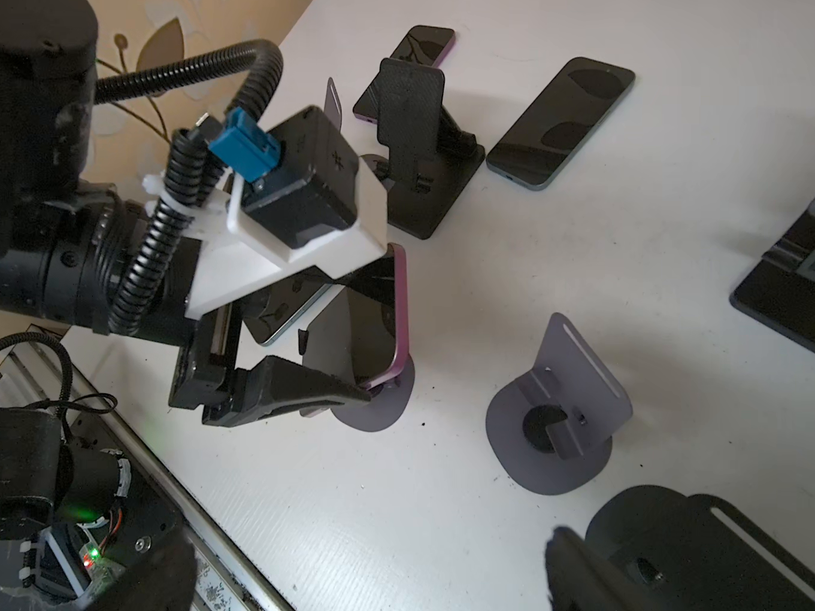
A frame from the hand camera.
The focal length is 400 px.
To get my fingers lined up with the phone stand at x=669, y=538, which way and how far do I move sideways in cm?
14.5 centimetres right
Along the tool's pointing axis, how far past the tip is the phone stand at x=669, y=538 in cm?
6.9 centimetres
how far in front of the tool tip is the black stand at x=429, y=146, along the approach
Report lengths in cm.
32.1 centimetres
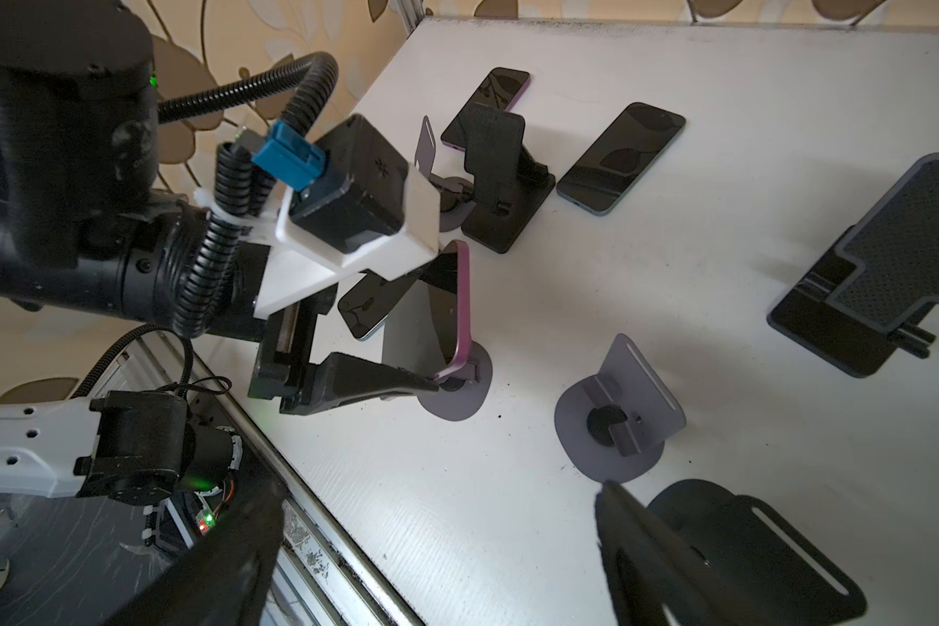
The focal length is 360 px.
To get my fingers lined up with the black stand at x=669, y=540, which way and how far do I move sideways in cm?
4.7 centimetres right
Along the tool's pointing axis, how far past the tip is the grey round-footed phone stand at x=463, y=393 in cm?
23.0 centimetres
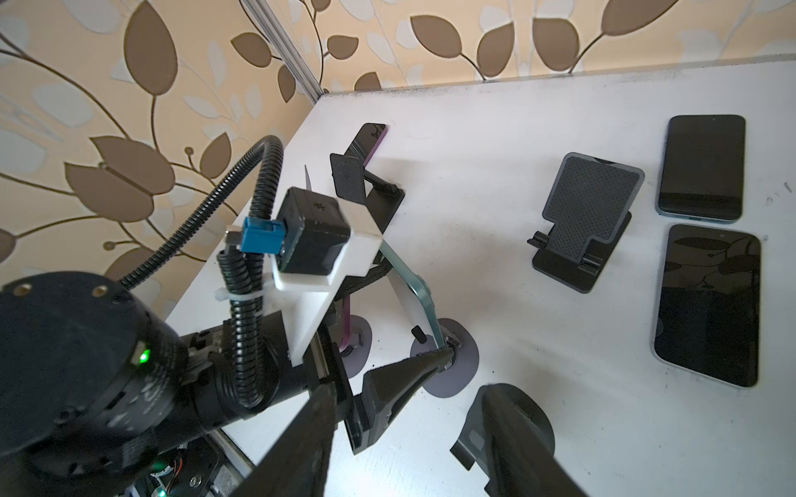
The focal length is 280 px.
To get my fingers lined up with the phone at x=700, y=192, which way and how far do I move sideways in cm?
34.0 centimetres right
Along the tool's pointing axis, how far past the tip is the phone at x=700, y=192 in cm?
25.3 centimetres
